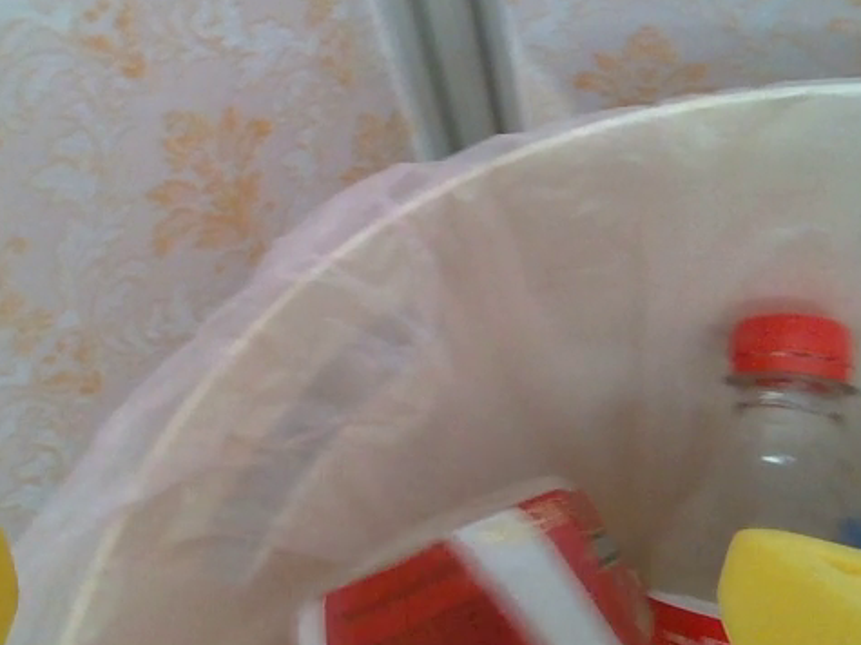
Input: how far ahead along the gripper direction is the red-capped bottle located at (787, 475)
Report lengths in cm. A rough figure will do.
Output: about 8 centimeters
Input: left or right of the jaws: the red-capped bottle located at (787, 475)
Output: right
